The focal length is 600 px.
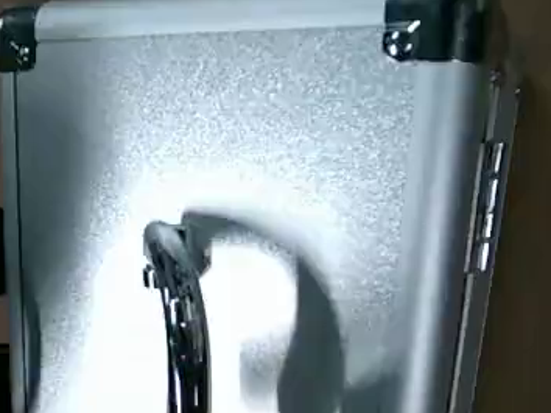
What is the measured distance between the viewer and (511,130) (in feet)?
0.84

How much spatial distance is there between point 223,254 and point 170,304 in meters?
0.02

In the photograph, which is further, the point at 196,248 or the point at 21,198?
the point at 21,198

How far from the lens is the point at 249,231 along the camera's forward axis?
17.1cm

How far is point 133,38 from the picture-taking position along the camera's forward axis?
17.8cm

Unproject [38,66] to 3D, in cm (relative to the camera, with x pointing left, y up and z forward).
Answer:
(7.7, 4.5, 19.3)

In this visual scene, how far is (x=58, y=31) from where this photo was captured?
0.618 feet

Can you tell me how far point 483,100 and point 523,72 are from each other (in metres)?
0.15

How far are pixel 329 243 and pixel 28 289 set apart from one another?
11.1cm

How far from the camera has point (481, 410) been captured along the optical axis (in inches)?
11.98

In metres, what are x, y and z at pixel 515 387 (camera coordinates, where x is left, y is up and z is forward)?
(-0.115, -0.088, 0.297)

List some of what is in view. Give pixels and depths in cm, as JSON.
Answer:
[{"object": "curved handle", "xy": [179, 393], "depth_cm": 15.2}]

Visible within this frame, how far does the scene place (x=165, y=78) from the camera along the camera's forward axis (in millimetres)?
176

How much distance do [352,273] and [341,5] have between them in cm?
6.7

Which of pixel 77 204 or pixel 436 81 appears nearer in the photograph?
pixel 436 81

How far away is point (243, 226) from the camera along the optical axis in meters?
0.17

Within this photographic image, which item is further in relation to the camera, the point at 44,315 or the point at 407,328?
the point at 44,315

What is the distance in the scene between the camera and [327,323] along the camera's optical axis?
0.17 metres
